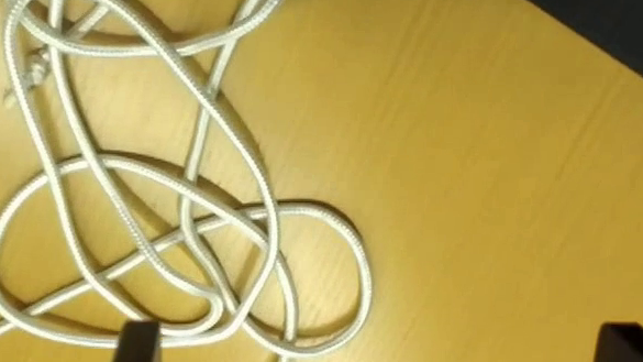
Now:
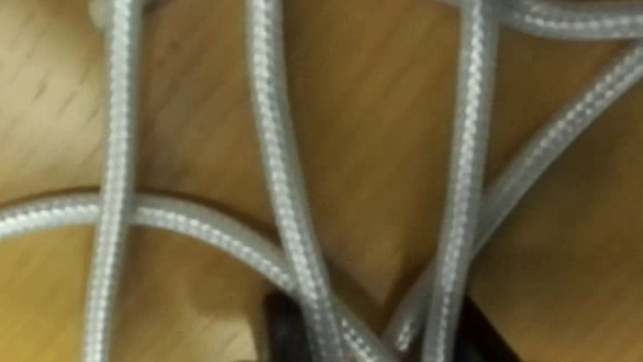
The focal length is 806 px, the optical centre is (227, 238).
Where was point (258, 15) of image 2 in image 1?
[65, 92]
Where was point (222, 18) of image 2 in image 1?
[54, 94]
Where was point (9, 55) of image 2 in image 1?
out of view
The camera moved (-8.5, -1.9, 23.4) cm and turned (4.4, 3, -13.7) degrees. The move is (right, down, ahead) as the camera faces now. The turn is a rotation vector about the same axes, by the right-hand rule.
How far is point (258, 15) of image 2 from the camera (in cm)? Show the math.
Same point in image 1: (65, 92)
Lens distortion: small
Without the rotation = (65, 92) rotated by (-4.4, -3, 13.7) degrees = (55, 114)
Parallax in x = 55 - 258 = -203 px
Pixels from centre = 55 - 227 = -172 px
Depth = (focal length * move right - pixels from centre * move ahead) / parallax = (806 * (-8.5) - (-172) * 23.4) / (-203) = (-6851 - (-4024.8)) / (-203) = -2826.2 / (-203) = 13.9 cm
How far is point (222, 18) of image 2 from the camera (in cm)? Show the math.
Same point in image 1: (54, 94)
Lens distortion: small
Without the rotation = (54, 94) rotated by (-4.4, -3, 13.7) degrees = (44, 114)
Parallax in x = 44 - 222 = -178 px
Pixels from centre = 44 - 227 = -183 px
Depth = (focal length * move right - pixels from centre * move ahead) / parallax = (806 * (-8.5) - (-183) * 23.4) / (-178) = (-6851 - (-4282.2)) / (-178) = -2568.8 / (-178) = 14.4 cm
